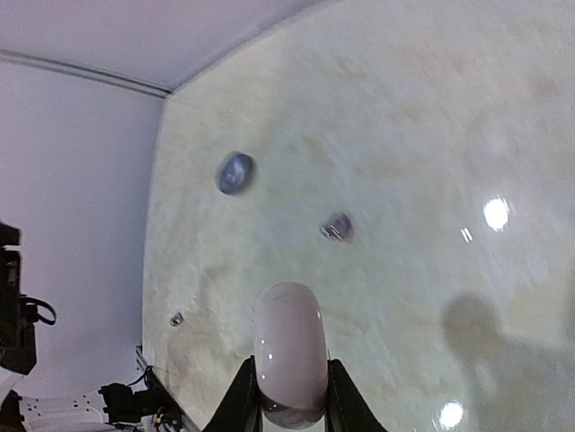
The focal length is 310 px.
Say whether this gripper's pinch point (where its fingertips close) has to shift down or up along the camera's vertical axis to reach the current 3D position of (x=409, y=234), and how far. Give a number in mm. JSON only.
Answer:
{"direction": "up", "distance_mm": 37}

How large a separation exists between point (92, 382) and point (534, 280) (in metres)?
0.981

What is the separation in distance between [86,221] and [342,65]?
0.696 meters

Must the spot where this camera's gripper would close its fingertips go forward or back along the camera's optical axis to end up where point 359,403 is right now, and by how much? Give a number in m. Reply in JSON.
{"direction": "back", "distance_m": 0.029}

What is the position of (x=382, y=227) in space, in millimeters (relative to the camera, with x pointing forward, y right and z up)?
(261, 82, -11)

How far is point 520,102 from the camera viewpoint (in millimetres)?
175

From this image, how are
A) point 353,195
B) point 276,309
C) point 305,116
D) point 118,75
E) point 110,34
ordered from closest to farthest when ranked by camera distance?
point 276,309
point 353,195
point 305,116
point 110,34
point 118,75

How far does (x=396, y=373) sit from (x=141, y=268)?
73.4 centimetres

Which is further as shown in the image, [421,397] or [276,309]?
[421,397]

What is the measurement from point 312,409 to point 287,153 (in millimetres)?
315

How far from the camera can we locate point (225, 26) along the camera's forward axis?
47.1 centimetres

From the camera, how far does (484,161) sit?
0.198 meters

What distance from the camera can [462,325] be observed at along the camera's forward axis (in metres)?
0.198

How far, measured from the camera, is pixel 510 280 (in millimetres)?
176

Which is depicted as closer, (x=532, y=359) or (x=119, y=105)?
(x=532, y=359)

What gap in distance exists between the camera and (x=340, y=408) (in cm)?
6.4

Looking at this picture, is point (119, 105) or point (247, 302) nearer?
point (247, 302)

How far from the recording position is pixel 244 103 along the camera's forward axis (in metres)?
0.443

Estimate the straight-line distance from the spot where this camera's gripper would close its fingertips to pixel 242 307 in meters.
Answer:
0.320

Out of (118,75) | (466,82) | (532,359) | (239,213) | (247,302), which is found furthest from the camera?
(118,75)

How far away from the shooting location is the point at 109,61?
23.08 inches

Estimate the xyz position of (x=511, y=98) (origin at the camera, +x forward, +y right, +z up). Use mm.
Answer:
(181, 171, 89)

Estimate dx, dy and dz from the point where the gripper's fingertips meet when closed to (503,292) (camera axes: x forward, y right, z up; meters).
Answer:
(0.085, 0.153, -0.003)

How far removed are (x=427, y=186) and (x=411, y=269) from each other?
0.226ft

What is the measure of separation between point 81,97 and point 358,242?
76.1cm

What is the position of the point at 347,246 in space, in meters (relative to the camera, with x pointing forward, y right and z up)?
(0.286, 0.055, -0.029)

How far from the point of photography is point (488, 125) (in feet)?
0.641
